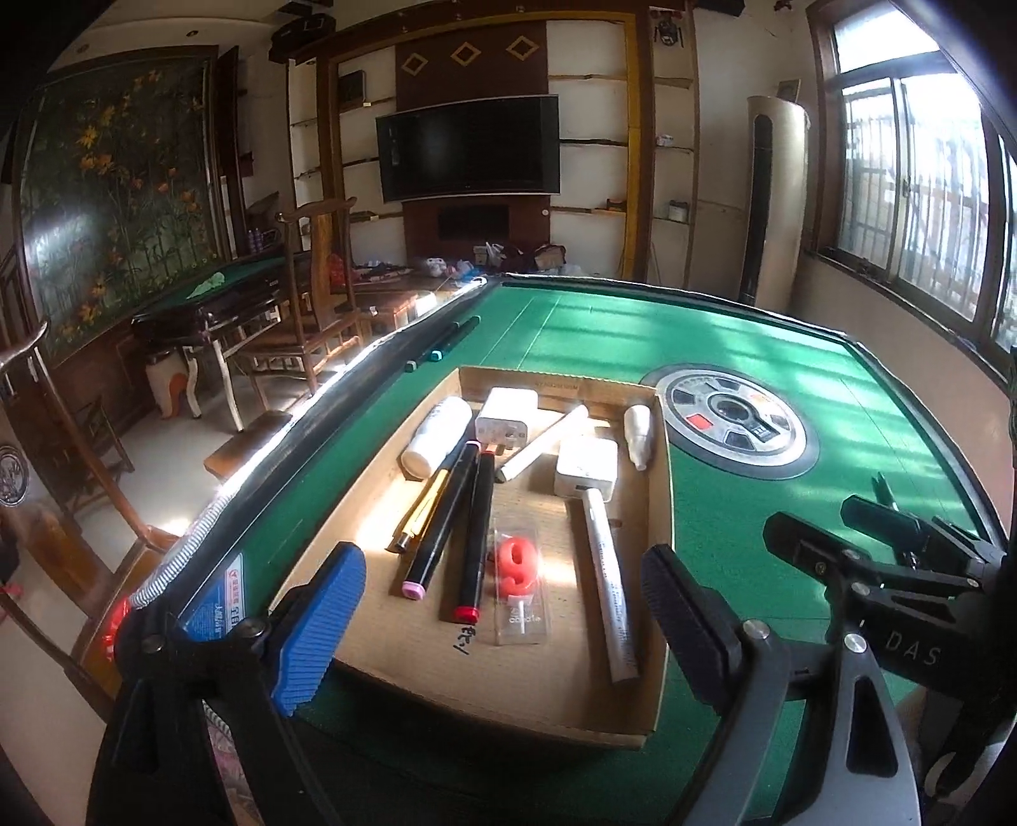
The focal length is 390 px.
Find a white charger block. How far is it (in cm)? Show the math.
Location: (588, 460)
Edge pixels: (557, 465), (617, 470)
Span in pixels = sqrt((617 - 557)^2 + (470 - 465)^2) = 60 px
Real span ≈ 4.6 cm
Distance from the camera = focal length * real span / span in pixels = 390 * 4.6 / 60 = 29.9 cm
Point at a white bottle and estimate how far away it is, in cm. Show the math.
Location: (443, 428)
Edge pixels: (420, 424), (452, 449)
Span in pixels = sqrt((452 - 420)^2 + (449 - 424)^2) = 41 px
Real span ≈ 3.4 cm
Distance from the camera = focal length * real span / span in pixels = 390 * 3.4 / 41 = 32.3 cm
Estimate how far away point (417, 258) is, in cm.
267.3
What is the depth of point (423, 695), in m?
0.143
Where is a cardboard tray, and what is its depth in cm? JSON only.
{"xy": [552, 689], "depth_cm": 17.6}
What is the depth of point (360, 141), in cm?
214.4
